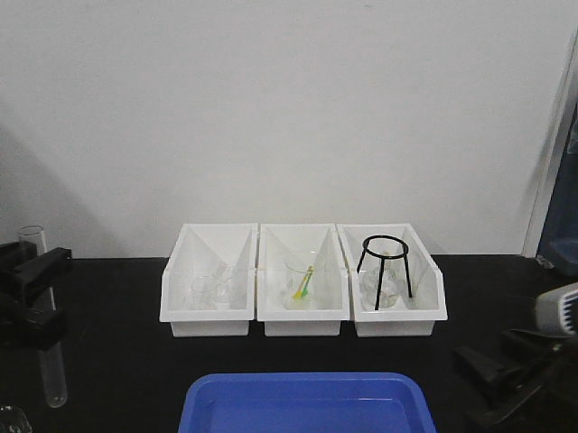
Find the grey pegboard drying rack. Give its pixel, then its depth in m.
(559, 245), 0.963 m
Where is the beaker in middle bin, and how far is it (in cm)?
(300, 272), 93.7 cm
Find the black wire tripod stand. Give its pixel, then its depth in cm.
(376, 236), 91.4 cm
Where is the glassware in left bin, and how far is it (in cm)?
(207, 291), 85.7 cm
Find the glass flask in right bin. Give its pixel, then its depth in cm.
(392, 293), 85.3 cm
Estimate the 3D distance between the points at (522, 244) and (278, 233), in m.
0.56
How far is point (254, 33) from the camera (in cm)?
82.6
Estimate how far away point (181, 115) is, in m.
0.88
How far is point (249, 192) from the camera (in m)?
0.95
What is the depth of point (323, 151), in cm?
91.9
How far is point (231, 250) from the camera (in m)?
0.93
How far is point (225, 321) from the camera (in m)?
0.74
